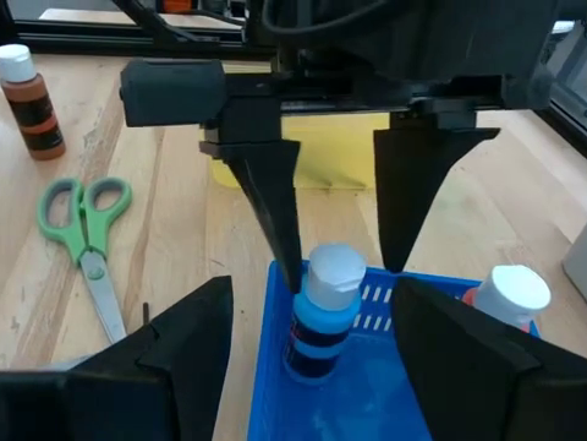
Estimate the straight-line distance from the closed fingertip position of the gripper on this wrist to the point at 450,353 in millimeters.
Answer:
42

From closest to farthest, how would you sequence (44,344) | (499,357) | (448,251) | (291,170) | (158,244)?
(499,357) → (291,170) → (44,344) → (158,244) → (448,251)

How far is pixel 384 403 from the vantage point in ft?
0.782

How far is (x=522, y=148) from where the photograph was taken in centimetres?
48.1

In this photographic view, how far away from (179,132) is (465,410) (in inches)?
15.85

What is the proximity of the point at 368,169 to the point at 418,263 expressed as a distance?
105 millimetres

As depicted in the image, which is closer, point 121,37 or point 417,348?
point 417,348

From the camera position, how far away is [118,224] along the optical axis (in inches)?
12.46

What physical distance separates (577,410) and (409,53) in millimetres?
93

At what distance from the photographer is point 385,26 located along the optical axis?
0.116 metres

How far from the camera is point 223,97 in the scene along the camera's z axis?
125 mm

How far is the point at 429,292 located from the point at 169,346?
60mm

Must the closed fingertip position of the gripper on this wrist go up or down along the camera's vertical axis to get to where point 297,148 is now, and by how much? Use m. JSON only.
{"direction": "up", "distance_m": 0.046}

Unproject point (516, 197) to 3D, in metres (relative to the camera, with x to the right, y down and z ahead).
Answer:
(0.224, -0.023, 0.409)

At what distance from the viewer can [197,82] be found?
0.394 ft

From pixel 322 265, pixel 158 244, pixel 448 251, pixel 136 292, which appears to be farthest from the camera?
pixel 448 251

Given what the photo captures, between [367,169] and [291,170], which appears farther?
[367,169]

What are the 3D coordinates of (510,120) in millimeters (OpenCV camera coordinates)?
(283, -130, 532)

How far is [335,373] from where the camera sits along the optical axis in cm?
24.7

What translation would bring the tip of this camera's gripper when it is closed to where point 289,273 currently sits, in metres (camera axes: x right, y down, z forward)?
(-0.006, 0.003, 0.060)

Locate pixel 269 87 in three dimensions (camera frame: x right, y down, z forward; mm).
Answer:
(-8, -46, 137)

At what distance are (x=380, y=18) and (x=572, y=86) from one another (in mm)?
3325

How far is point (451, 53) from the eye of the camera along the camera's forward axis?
10.8 cm

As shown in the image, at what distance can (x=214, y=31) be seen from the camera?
1.929 ft

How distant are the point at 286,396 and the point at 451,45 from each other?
20.1cm

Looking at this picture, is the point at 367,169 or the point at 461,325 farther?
the point at 367,169

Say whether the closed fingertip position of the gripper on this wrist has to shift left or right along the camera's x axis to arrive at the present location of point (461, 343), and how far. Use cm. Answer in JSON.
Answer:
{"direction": "right", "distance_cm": 2.6}
